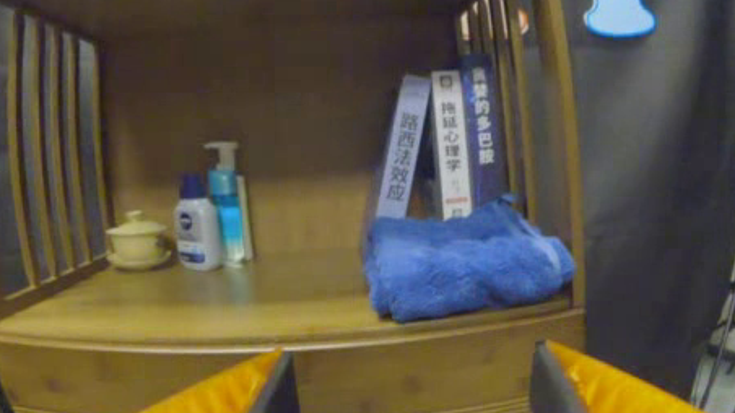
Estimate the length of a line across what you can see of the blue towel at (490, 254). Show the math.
Real size ≈ 16.7 cm
Opposite edges: (365, 274), (562, 244)
Size in the image = sqrt((562 - 365)^2 + (274 - 244)^2) = 199 px
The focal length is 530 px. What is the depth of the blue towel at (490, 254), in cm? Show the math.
Distance from the camera = focal length * real size / size in the image = 530 * 16.7 / 199 = 44.5 cm
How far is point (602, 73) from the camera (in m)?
0.946
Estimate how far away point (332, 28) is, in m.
0.757
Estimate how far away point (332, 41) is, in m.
0.757
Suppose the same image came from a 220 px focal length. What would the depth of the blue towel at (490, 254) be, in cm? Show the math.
Distance from the camera = focal length * real size / size in the image = 220 * 16.7 / 199 = 18.5 cm
